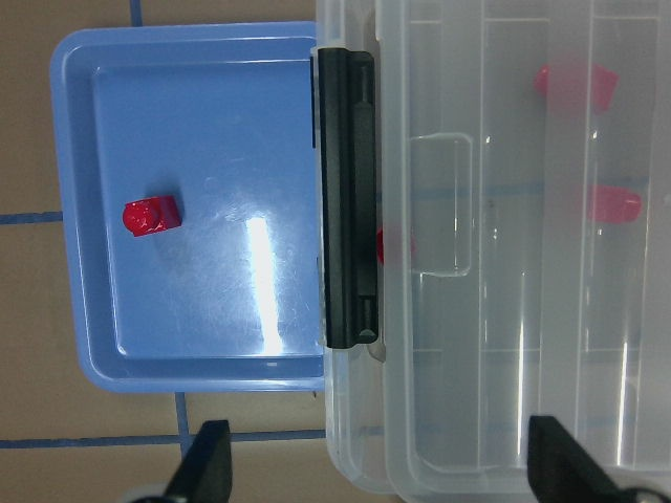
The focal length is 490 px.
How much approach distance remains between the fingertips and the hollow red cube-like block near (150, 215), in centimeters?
26.8
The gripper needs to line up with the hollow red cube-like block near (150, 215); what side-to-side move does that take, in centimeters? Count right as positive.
-17.7
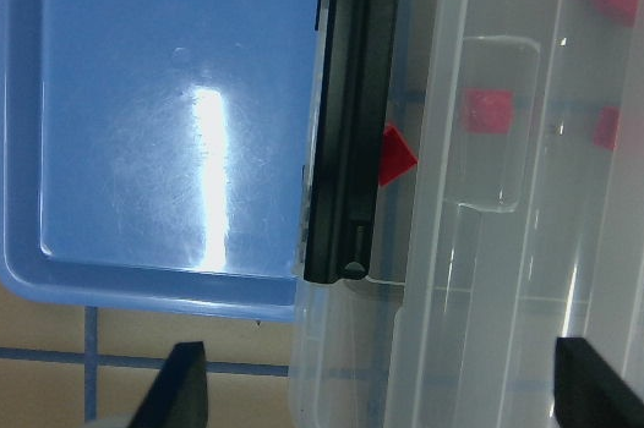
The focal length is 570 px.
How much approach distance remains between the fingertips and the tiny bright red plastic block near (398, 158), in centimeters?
23.3
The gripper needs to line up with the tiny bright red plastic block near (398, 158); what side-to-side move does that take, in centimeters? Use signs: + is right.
3.1
